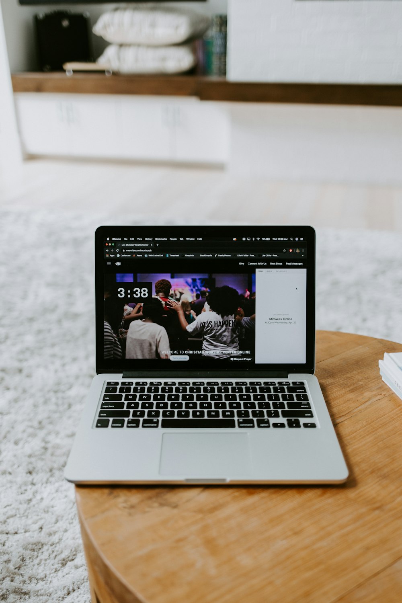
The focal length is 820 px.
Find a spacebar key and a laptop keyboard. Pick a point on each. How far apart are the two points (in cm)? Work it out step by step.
Spacebar key: at (197, 423), depth ≈ 107.9 cm
Laptop keyboard: at (205, 405), depth ≈ 109.7 cm
Offset in the image plane ≈ 2.3 cm
Depth offset = 109.7 − 107.9 = 1.8 cm
Distance = √(offset in the image plane² + depth offset²) = √(2.3² + 1.8²) = 2.9 cm
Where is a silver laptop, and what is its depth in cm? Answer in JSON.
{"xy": [205, 361], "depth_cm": 113.7}
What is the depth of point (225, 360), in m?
1.138
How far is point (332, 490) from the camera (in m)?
1.024
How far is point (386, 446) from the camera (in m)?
1.066
